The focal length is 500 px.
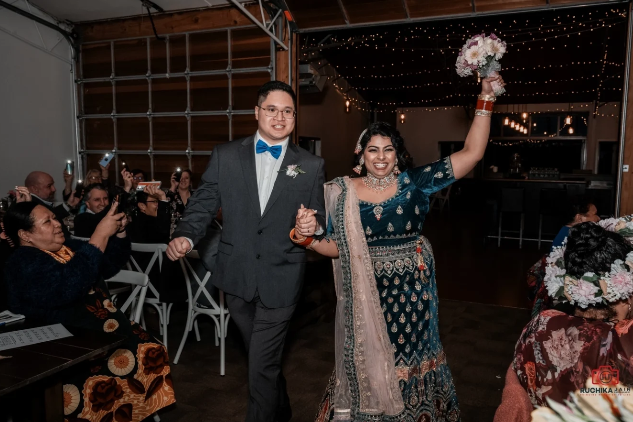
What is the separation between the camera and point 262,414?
2.16 metres

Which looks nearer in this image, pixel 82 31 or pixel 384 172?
pixel 384 172

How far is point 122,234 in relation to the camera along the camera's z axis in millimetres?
2783

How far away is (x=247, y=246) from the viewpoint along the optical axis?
87.7 inches

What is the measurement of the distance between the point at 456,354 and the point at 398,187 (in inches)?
76.7

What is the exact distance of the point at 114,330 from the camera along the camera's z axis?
7.98ft

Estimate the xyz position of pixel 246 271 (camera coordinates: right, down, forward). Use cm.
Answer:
(-31, 26, 221)

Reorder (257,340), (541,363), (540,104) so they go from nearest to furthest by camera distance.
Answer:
(541,363) → (257,340) → (540,104)

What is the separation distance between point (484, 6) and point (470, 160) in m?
3.95

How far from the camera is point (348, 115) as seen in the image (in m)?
13.4

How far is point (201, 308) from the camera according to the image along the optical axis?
11.7 feet

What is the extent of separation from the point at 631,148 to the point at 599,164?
34.0 ft

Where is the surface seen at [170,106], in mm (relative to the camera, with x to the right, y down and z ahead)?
(-2086, -1491, 7304)

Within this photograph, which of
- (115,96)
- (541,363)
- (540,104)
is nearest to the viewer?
(541,363)

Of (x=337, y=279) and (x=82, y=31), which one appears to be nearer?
(x=337, y=279)

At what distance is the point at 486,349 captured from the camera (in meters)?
3.88

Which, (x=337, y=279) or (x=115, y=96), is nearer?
(x=337, y=279)

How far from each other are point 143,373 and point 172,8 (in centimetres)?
577

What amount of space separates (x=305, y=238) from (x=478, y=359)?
2226 millimetres

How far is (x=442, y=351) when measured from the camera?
246 centimetres

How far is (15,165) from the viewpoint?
267 inches

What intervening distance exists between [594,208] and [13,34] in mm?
7066

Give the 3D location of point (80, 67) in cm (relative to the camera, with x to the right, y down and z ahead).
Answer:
(-356, -217, 776)
